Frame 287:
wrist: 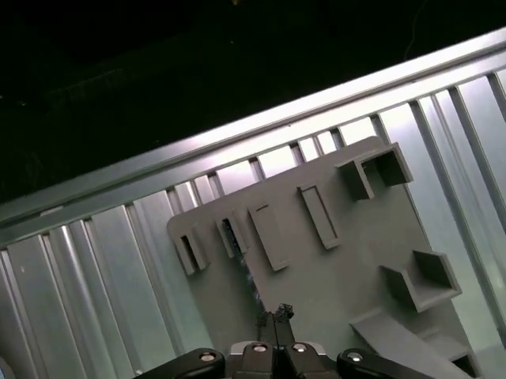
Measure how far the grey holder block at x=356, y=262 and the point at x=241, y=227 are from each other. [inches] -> 4.2
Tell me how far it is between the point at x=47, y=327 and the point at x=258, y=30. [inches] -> 40.5
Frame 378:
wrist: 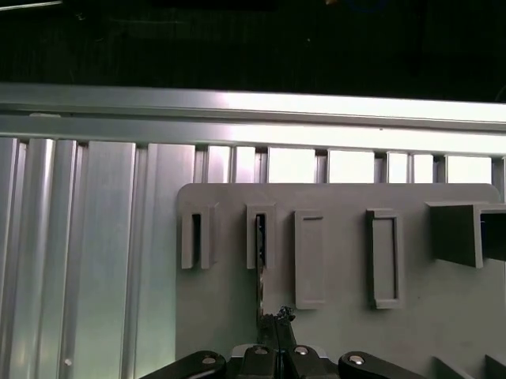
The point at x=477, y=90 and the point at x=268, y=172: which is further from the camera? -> point at x=477, y=90
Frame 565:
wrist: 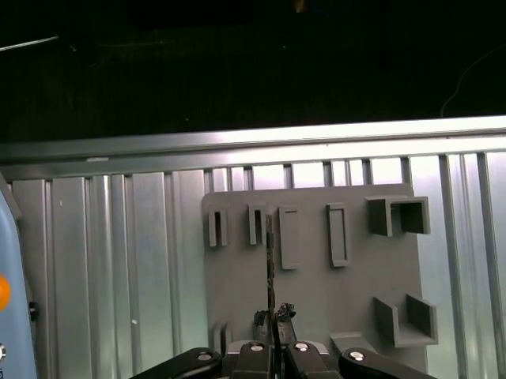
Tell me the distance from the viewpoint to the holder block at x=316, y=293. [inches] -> 11.8
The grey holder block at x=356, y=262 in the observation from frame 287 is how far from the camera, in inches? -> 10.8
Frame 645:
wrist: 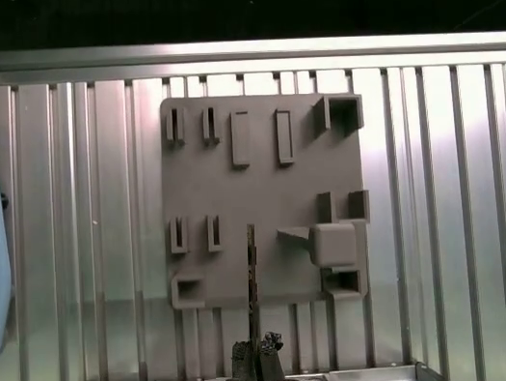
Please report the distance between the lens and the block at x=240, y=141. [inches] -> 15.5
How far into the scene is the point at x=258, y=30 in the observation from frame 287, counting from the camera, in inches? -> 40.7
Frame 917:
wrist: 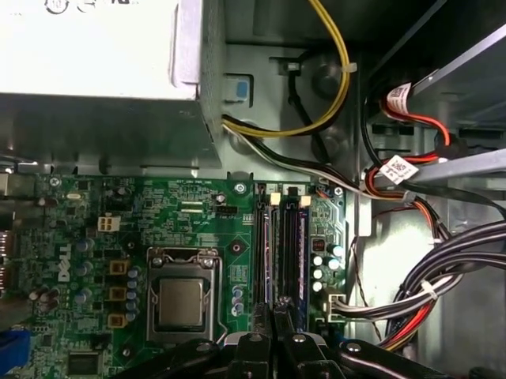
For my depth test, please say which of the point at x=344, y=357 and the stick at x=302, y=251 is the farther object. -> stick at x=302, y=251
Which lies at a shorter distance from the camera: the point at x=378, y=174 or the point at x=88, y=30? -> point at x=88, y=30
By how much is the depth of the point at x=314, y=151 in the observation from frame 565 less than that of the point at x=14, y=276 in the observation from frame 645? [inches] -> 2.3
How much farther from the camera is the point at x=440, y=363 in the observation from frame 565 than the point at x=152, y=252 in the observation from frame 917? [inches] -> 3.4
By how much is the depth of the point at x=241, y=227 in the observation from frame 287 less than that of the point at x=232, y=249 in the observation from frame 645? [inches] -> 5.1
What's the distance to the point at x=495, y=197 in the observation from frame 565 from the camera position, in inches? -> 12.4
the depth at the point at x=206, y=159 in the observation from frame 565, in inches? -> 12.3
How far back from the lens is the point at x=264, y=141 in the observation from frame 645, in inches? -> 15.9
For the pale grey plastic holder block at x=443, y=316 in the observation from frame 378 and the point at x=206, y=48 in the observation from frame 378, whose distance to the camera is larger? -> point at x=206, y=48 in the observation from frame 378
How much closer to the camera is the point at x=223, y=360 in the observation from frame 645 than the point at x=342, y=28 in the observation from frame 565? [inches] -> 30.0
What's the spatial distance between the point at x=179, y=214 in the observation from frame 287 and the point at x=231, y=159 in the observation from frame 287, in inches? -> 2.7
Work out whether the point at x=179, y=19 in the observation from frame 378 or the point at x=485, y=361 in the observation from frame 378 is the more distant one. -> point at x=179, y=19 in the observation from frame 378
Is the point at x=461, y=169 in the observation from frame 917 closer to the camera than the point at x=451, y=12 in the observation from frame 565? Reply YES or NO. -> YES
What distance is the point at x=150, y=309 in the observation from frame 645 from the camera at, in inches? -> 15.2
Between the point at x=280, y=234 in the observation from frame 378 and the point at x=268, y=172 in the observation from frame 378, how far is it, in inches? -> 1.6
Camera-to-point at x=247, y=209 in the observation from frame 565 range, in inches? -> 12.0
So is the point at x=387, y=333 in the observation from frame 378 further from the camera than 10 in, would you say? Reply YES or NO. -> NO
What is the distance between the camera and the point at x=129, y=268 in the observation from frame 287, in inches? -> 10.9
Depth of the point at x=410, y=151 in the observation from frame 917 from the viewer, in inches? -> 9.5
